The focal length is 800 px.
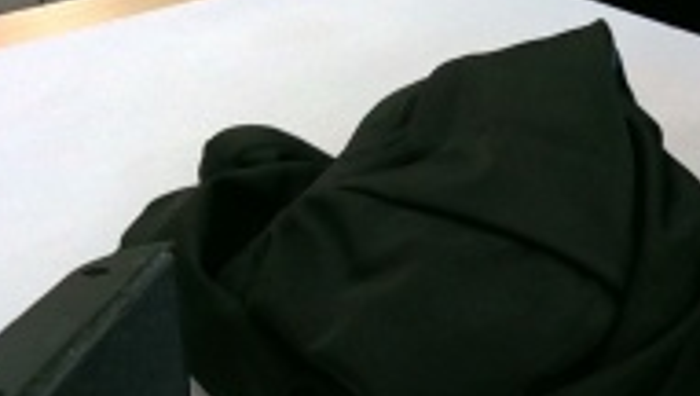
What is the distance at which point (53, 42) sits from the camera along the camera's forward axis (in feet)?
1.63

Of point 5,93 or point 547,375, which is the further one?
point 5,93

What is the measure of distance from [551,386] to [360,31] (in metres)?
0.38

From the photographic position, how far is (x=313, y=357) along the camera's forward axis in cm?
20.4

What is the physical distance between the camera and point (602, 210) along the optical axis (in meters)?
0.21

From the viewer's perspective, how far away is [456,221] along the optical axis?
0.21 metres

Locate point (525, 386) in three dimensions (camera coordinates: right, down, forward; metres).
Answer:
(0.045, 0.048, 0.197)

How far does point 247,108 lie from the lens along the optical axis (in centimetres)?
43.9

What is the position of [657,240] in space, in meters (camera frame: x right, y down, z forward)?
(0.082, 0.011, 0.203)

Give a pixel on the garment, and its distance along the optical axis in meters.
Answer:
(481, 284), 0.202 meters

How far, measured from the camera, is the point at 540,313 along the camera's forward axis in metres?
0.20

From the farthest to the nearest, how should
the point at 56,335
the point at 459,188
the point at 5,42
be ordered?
the point at 5,42, the point at 459,188, the point at 56,335

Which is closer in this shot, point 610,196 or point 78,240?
point 610,196

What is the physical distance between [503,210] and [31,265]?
195 mm

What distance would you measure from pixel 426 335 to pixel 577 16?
0.45 m

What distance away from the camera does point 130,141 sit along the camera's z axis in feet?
1.32

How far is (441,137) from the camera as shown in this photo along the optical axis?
0.836ft

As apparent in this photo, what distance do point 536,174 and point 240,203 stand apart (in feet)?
0.37
